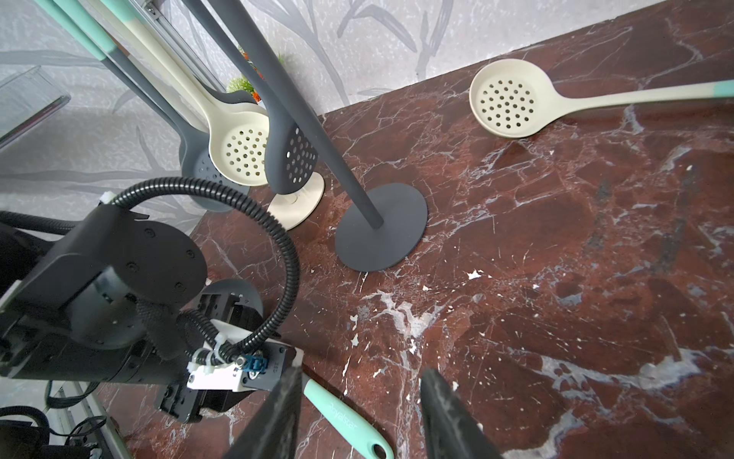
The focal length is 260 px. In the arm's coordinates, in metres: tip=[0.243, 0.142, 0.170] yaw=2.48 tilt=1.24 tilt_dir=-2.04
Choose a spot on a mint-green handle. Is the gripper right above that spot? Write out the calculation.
Mint-green handle: at (350, 424)
Where the gripper would land: (459, 432)
Error right in the picture ≈ -0.092 m
Error up in the picture ≈ 0.007 m
Picture right, in the arm's axes = (cos(yaw), sin(yaw)) = (cos(2.48), sin(2.48)) = (-0.789, 0.614)
Picture up, in the arm's axes = (-sin(yaw), cos(yaw)) = (-0.614, -0.789)
Move = error right × picture right + error up × picture up = -0.092 × (-0.789, 0.614) + 0.007 × (-0.614, -0.789) = (0.068, -0.062) m
New position = tip + move = (0.243, 0.142) + (0.068, -0.062) = (0.311, 0.080) m
Distance to move = √(0.068² + (-0.062)²) = 0.092 m
Lined up (within 0.02 m)? 0.092 ≥ 0.02, so no
